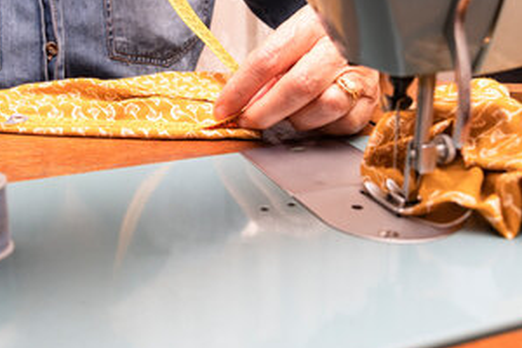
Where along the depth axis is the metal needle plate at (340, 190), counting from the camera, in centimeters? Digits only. 35.5
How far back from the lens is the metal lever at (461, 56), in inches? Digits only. 11.6
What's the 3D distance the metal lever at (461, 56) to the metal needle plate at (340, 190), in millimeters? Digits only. 90
